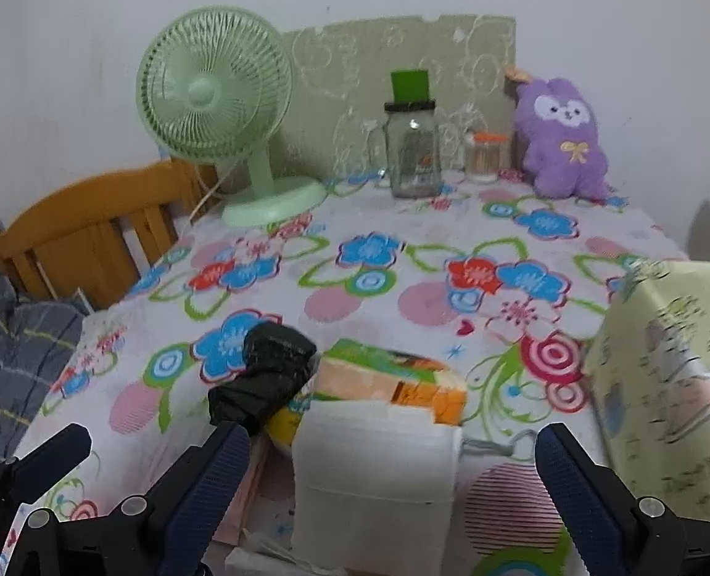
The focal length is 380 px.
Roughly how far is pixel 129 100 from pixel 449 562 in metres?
0.867

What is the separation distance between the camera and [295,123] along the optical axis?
0.629 m

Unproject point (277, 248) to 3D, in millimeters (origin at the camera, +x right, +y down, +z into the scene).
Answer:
(-95, -49, 460)

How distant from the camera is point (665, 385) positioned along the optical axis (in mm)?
113

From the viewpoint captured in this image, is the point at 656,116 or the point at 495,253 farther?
the point at 656,116

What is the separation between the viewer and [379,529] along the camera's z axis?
0.135 m

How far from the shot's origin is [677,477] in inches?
3.63

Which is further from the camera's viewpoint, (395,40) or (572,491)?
(395,40)

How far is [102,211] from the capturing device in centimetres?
72.0

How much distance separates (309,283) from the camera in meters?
0.380

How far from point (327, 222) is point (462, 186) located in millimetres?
216

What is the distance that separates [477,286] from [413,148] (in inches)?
9.86

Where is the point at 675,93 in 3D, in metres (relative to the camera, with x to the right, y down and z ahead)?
(0.587, -0.395, 0.456)

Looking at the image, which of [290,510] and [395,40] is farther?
[395,40]

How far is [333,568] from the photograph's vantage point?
0.437 ft

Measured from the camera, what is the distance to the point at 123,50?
0.549m

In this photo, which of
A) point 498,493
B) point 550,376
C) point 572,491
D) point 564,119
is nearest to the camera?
point 572,491

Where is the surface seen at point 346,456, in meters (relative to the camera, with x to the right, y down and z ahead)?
(-0.004, 0.071, 0.150)

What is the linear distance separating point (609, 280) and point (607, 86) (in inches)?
17.62

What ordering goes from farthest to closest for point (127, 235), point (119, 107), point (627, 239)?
point (127, 235)
point (119, 107)
point (627, 239)

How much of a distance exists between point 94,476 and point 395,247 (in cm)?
36.6

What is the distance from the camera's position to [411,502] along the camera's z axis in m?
0.136

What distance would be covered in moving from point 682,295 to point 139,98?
602 millimetres
